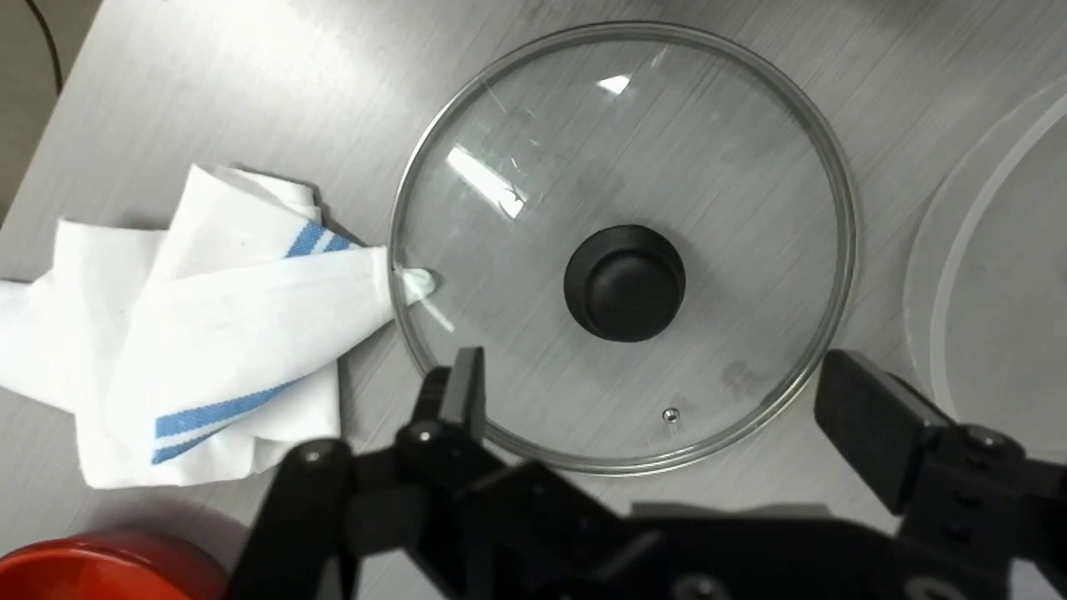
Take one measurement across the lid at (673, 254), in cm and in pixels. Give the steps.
Actual size ≈ 24.4 cm
Edge pixels: (394, 215), (849, 280)
Size in the image = √((849 − 394)² + (280 − 215)²) = 460 px
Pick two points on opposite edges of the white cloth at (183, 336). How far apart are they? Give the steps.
Actual size ≈ 20.6 cm
Edge pixels: (33, 398), (384, 254)
Size in the image = √((384 − 33)² + (398 − 254)²) = 379 px
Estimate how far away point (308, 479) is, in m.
0.10
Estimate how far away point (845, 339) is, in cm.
33.8
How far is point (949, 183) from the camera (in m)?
0.30
